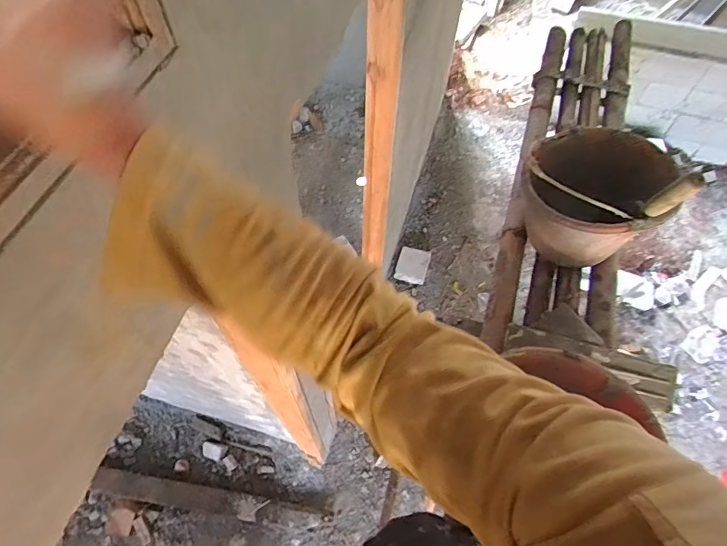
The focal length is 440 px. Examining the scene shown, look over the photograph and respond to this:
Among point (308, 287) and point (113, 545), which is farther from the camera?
point (113, 545)

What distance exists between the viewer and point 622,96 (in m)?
1.220

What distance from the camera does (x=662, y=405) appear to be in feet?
2.530

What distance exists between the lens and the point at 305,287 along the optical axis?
282mm

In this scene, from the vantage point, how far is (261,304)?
278mm

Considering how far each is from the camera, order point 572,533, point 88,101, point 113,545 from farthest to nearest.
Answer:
point 113,545 > point 88,101 > point 572,533

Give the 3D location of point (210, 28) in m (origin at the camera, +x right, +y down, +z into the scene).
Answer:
(-0.144, -0.230, 0.419)

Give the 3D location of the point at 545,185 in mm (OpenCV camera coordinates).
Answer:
(312, -151, 764)

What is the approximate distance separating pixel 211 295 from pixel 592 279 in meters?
0.836

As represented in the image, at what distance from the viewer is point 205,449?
2.276 meters

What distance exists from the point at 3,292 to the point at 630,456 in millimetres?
367

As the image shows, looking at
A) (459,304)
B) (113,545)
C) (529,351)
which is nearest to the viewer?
(529,351)

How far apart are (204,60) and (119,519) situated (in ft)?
7.955

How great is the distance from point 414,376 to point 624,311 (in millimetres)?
2699

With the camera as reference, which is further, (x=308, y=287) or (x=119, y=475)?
(x=119, y=475)

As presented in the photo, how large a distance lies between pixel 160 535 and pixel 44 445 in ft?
7.193

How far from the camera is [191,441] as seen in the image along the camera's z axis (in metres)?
2.300

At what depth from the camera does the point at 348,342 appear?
0.964ft

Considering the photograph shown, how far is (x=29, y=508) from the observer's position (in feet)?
1.208

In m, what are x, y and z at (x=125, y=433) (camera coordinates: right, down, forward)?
(-1.239, 0.838, 2.317)

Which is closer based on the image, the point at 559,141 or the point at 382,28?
the point at 559,141

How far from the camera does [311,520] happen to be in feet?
7.084

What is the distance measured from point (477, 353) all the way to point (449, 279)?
250.9 cm
